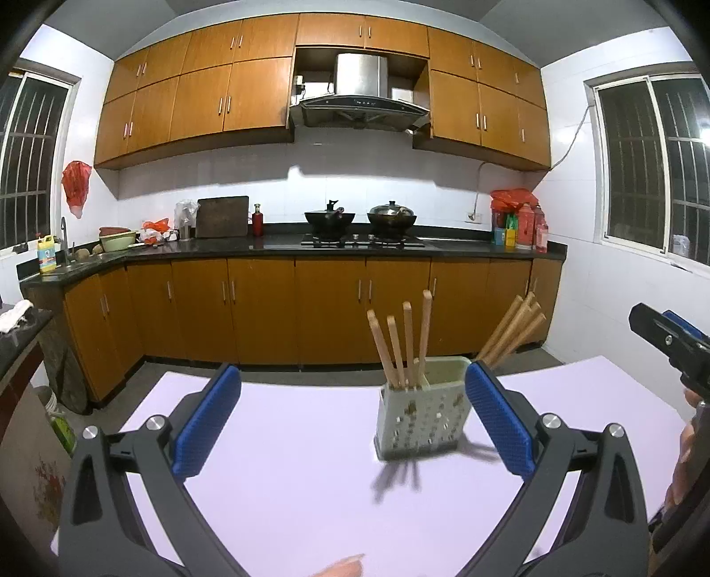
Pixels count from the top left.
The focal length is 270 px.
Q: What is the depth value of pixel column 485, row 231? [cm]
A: 211.9 cm.
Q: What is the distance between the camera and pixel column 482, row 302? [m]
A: Approximately 1.657 m.
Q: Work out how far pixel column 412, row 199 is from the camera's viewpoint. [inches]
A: Looks like 78.4 in.
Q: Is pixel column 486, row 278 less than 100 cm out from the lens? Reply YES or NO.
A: NO
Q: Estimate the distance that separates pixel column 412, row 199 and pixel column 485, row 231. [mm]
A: About 713 mm, straight-line.
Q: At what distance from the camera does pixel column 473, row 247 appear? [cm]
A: Depth: 176.8 cm.
